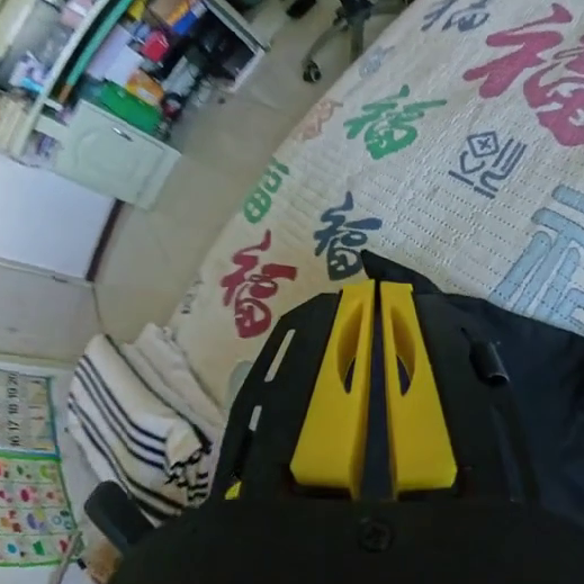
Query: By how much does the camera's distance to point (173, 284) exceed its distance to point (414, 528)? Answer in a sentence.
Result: Point (173, 284) is 150.5 centimetres farther back.
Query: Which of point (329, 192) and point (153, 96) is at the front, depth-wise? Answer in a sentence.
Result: That's point (329, 192).
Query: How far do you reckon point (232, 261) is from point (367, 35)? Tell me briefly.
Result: Best guess: 110.2 centimetres.
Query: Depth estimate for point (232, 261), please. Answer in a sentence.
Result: It's about 43.0 centimetres away.
